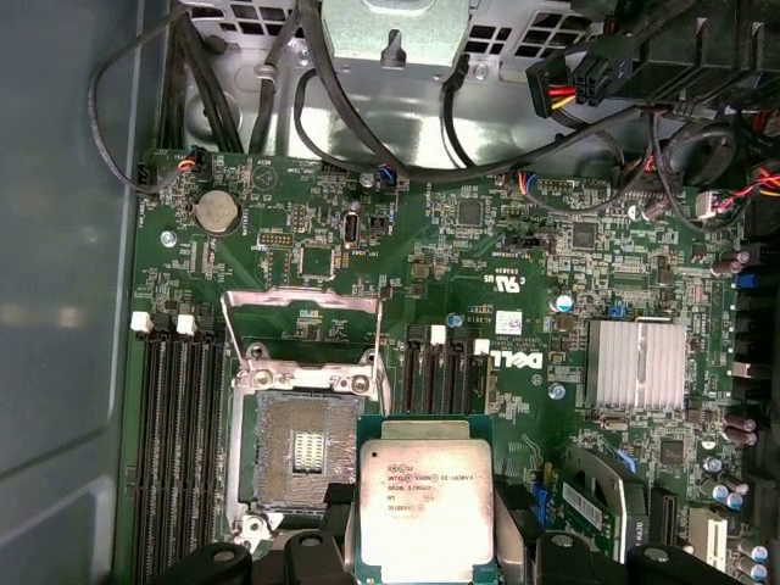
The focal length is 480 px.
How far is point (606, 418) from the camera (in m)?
0.239
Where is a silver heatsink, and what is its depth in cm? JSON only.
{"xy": [638, 358], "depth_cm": 23.0}
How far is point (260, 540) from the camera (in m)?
0.229
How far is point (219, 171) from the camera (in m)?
0.235
